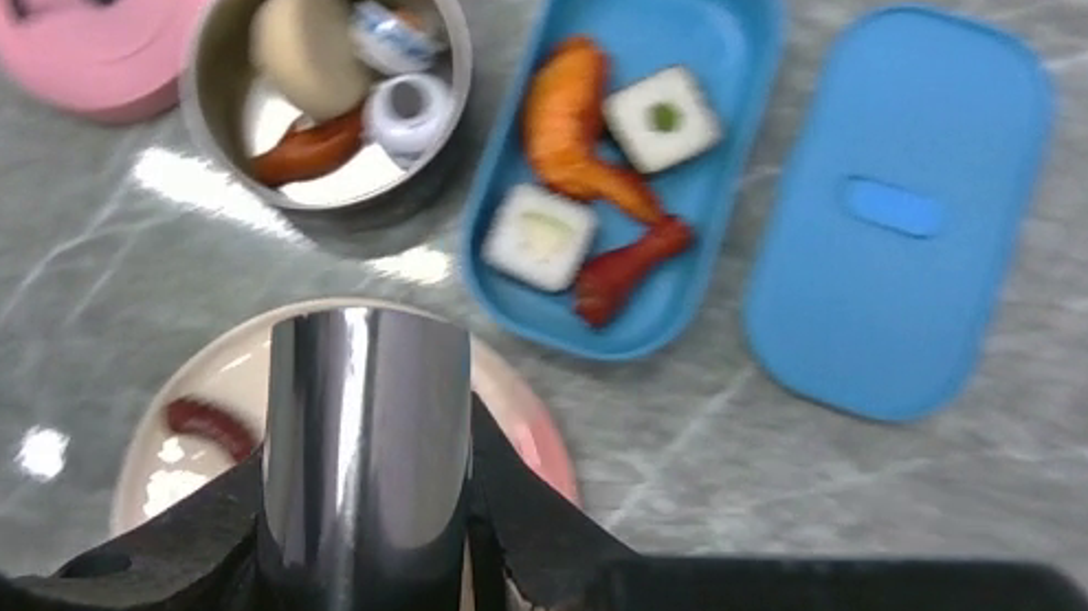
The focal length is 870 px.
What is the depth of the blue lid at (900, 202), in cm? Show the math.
Actual span ≈ 18.7 cm
Endpoints: (835, 405), (960, 18)
Apparent span = √((960 − 835)² + (405 − 18)²) = 407 px
Distance = focal length × actual span ÷ apparent span = 870 × 18.7 ÷ 407 = 40.0 cm
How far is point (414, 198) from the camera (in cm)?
38.5
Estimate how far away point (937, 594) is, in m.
0.033
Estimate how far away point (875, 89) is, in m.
0.393
